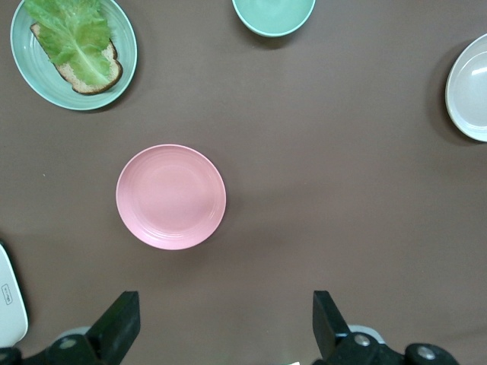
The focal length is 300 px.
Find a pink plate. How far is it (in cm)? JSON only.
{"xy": [171, 197], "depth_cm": 56.1}
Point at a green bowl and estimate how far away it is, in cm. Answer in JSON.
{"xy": [269, 18], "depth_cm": 50.1}
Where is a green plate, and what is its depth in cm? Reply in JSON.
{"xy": [39, 72], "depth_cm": 49.5}
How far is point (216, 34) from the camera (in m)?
0.512
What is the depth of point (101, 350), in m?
0.112
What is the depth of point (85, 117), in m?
0.527
